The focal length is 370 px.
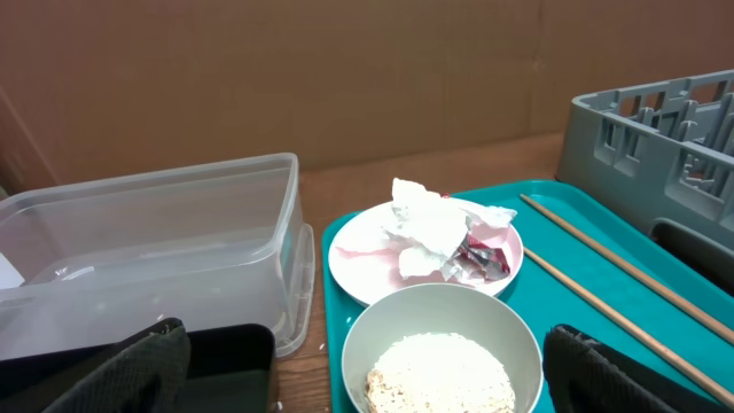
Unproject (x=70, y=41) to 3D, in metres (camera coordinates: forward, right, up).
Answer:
(0.492, -0.397, 0.221)

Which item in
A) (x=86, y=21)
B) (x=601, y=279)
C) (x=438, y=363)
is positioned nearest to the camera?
(x=438, y=363)

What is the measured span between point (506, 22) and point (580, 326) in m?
0.444

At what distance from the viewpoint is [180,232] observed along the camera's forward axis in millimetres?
454

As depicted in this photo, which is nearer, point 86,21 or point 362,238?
point 362,238

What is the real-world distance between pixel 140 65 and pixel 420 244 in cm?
48.0

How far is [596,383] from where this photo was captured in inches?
2.94

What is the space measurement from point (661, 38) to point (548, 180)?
1.156 ft

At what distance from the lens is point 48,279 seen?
0.418 meters

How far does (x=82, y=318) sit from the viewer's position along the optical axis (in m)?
0.279

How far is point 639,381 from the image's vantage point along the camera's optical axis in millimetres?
65

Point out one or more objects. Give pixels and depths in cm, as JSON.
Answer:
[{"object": "bowl", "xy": [373, 384], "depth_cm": 24.6}]

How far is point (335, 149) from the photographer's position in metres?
0.608

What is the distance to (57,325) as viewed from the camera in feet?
0.920

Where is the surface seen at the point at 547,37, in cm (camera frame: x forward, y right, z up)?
(55.6, 27.1, 25.7)

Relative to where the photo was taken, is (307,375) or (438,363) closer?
(438,363)

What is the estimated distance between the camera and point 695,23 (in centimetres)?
57.3

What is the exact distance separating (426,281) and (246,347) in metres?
0.146
